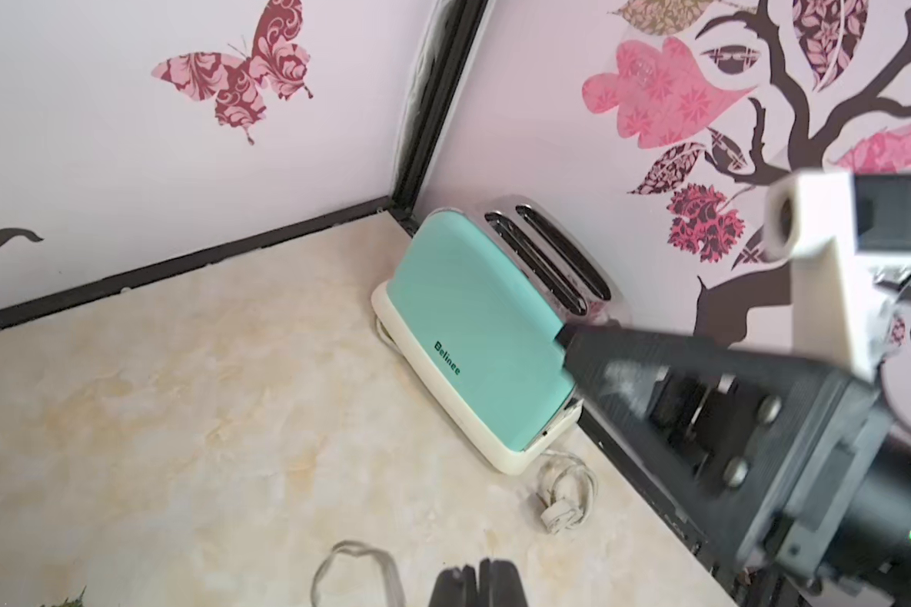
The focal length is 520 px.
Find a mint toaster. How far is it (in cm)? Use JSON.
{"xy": [495, 280], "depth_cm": 54.0}
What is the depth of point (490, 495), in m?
0.587
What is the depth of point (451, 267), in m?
0.576
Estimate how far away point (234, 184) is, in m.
0.659
